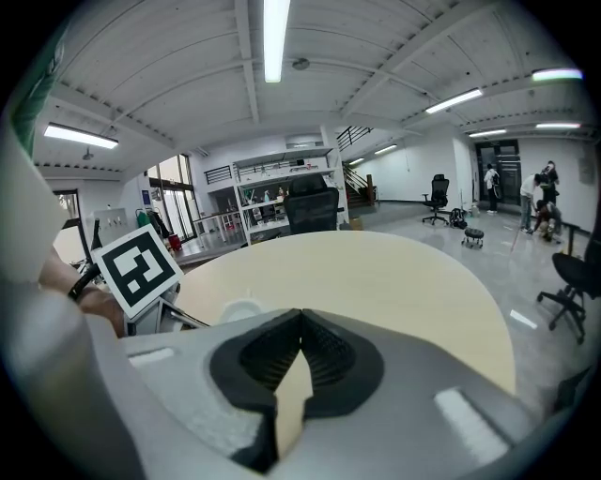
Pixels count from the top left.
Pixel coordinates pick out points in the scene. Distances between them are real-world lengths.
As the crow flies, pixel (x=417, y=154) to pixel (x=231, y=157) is 22 feet.
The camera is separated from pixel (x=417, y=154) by 11 feet.
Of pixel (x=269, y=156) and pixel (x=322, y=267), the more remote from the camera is pixel (x=269, y=156).
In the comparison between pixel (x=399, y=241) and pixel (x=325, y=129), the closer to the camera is pixel (x=399, y=241).
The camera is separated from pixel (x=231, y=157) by 16 feet.
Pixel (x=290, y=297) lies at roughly 1 foot from the camera.
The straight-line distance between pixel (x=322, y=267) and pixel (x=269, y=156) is 8 feet.
